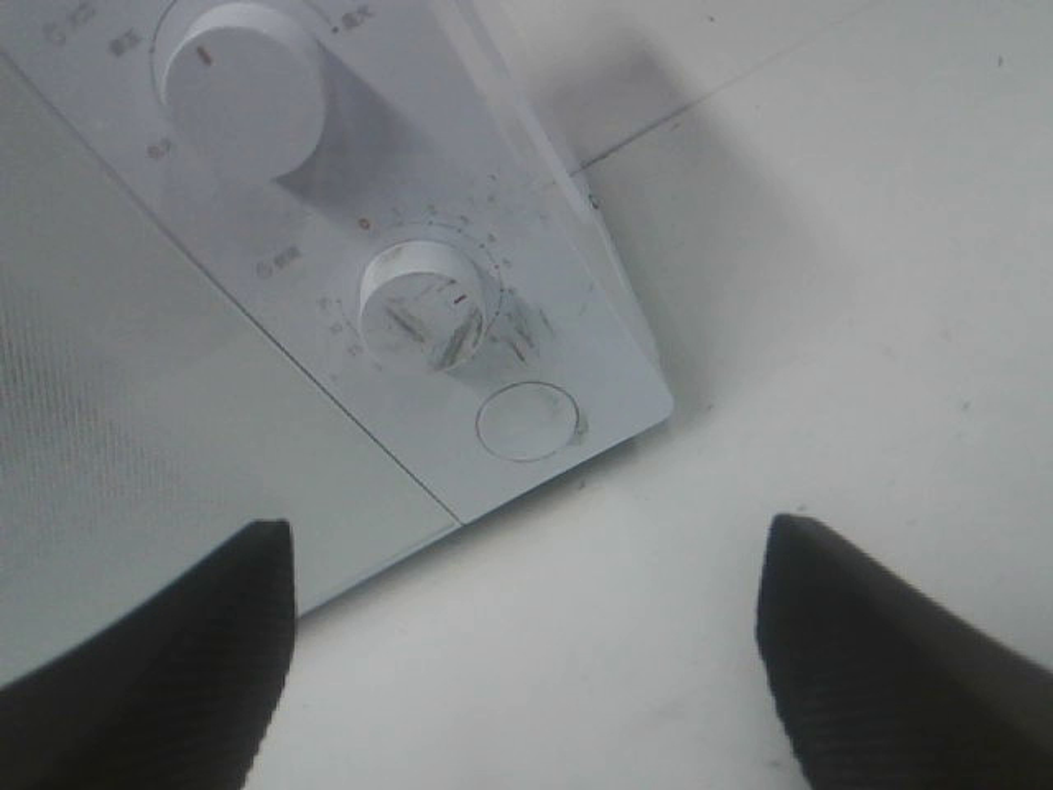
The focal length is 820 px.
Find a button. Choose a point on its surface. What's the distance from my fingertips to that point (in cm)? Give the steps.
Where the fingertips would meet: pixel (527, 576), depth ≈ 12.0 cm
Button: pixel (527, 420), depth ≈ 28.1 cm
Forward = object depth − fingertip depth = 28.1 − 12.0 = 16.1 cm
Right of the fingertips ≈ 0.0 cm
Down from the fingertips ≈ -1.2 cm
Distance = √(forward² + right² + down²) = √(16.1² + 0.0² + (-1.2)²) = 16.1 cm
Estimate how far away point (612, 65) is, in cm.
59.1
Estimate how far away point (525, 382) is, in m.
0.271
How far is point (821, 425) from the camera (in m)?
0.271
